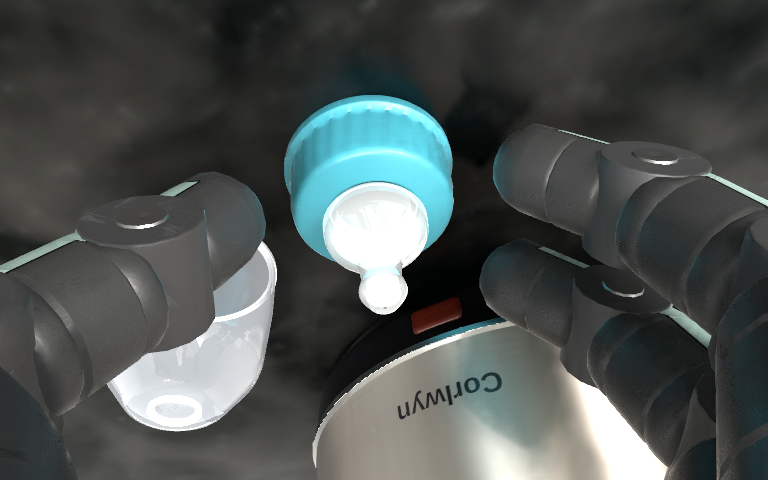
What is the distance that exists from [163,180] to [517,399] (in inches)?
4.45

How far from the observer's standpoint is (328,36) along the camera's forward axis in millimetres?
143

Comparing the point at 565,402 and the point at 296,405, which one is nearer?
the point at 565,402

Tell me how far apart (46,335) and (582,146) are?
0.11 m

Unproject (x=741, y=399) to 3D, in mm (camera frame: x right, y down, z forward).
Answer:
(39, 18, 68)

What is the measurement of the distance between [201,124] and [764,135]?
15.6 centimetres

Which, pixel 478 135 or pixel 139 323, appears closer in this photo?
pixel 139 323

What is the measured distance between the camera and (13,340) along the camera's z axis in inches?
3.46

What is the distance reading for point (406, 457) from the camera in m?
0.17

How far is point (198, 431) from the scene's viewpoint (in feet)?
0.87

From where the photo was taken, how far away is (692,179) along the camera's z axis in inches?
4.41

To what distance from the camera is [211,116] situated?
0.15 meters

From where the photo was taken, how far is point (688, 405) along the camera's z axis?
0.11m

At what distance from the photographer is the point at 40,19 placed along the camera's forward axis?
5.29 inches

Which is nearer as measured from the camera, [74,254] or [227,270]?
[74,254]

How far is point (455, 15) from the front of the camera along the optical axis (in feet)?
0.47

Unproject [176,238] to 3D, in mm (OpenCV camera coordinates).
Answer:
(-39, 0, 116)

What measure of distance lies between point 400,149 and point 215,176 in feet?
0.14

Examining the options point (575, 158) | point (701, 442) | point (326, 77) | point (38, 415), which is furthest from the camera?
point (326, 77)

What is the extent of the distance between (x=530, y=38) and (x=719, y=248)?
0.07 metres

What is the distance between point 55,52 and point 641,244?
131 millimetres

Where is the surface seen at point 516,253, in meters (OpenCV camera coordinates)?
(0.033, 0.003, 0.153)

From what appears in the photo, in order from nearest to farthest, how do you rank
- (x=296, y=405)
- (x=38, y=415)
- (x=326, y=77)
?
(x=38, y=415)
(x=326, y=77)
(x=296, y=405)
